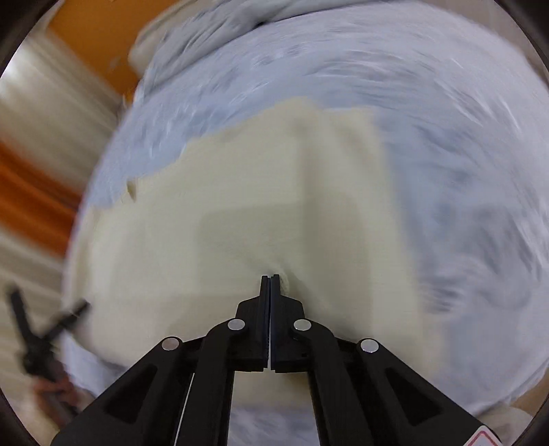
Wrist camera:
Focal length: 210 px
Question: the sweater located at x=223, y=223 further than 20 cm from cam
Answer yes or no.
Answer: No

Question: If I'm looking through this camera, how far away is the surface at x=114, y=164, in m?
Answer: 0.452 m

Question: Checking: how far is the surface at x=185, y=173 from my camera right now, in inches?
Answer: 8.6 in

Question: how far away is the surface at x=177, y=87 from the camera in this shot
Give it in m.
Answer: 0.504 m

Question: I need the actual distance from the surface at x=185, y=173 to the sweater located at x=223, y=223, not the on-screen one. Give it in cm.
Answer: 9.8 cm

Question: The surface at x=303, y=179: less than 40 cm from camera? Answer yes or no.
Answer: Yes

